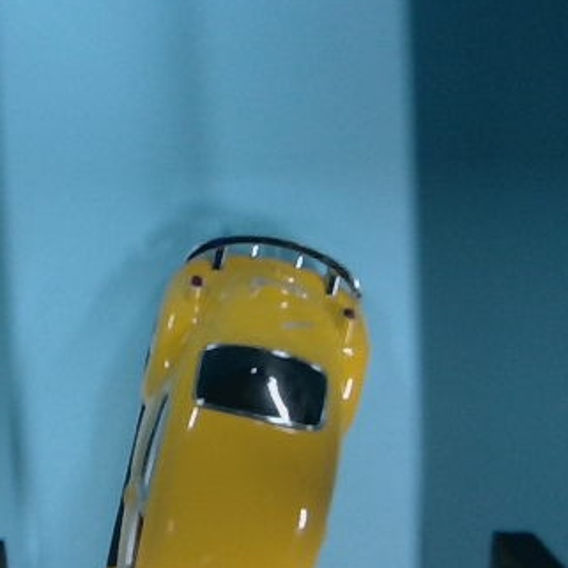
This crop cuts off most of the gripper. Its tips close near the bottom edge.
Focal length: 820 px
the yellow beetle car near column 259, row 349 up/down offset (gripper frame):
Up by 4 centimeters.
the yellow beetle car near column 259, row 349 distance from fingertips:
4 centimeters.
